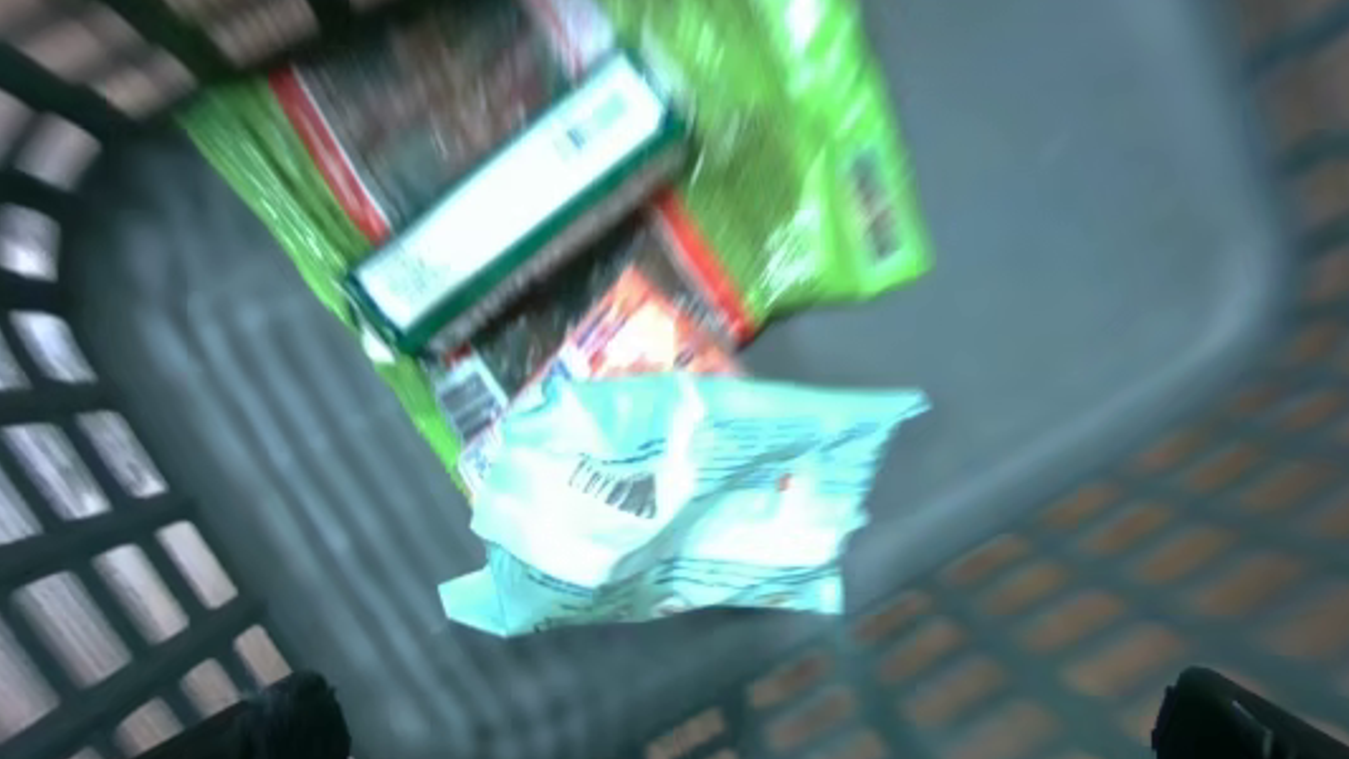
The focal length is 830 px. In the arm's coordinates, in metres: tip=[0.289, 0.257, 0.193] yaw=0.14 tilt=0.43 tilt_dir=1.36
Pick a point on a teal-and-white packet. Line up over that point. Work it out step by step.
Teal-and-white packet: at (666, 497)
Where the gripper would land: (682, 528)
Error right in the image ~ -0.004 m
Error up in the image ~ 0.009 m
Image right, in the arm's axes = (cos(yaw), sin(yaw)) = (cos(0.14), sin(0.14)) = (0.990, 0.140)
Image up, in the arm's axes = (-sin(yaw), cos(yaw)) = (-0.140, 0.990)
Move = error right * image right + error up * image up = -0.004 * (0.990, 0.140) + 0.009 * (-0.140, 0.990) = (-0.005, 0.008) m
New position = tip + move = (0.289, 0.257) + (-0.005, 0.008) = (0.284, 0.265) m
Distance to move = sqrt((-0.005)**2 + 0.008**2) = 0.009 m
Lined up to begin with (within 0.02 m)? 0.009 < 0.02, so yes
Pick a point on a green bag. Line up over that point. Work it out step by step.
Green bag: at (793, 142)
Where the gripper would land: (682, 528)
Error right in the image ~ 0.034 m
Error up in the image ~ 0.108 m
Image right, in the arm's axes = (cos(yaw), sin(yaw)) = (cos(0.14), sin(0.14)) = (0.990, 0.140)
Image up, in the arm's axes = (-sin(yaw), cos(yaw)) = (-0.140, 0.990)
Move = error right * image right + error up * image up = 0.034 * (0.990, 0.140) + 0.108 * (-0.140, 0.990) = (0.019, 0.112) m
New position = tip + move = (0.289, 0.257) + (0.019, 0.112) = (0.308, 0.369) m
Distance to move = sqrt(0.019**2 + 0.112**2) = 0.114 m
Lined up to begin with (within 0.02 m)? 0.114 >= 0.02, so no
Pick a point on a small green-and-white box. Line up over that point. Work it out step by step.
Small green-and-white box: at (515, 196)
Where the gripper would land: (682, 528)
Error right in the image ~ -0.041 m
Error up in the image ~ 0.083 m
Image right, in the arm's axes = (cos(yaw), sin(yaw)) = (cos(0.14), sin(0.14)) = (0.990, 0.140)
Image up, in the arm's axes = (-sin(yaw), cos(yaw)) = (-0.140, 0.990)
Move = error right * image right + error up * image up = -0.041 * (0.990, 0.140) + 0.083 * (-0.140, 0.990) = (-0.052, 0.076) m
New position = tip + move = (0.289, 0.257) + (-0.052, 0.076) = (0.237, 0.333) m
Distance to move = sqrt((-0.052)**2 + 0.076**2) = 0.092 m
Lined up to begin with (within 0.02 m)? 0.092 >= 0.02, so no
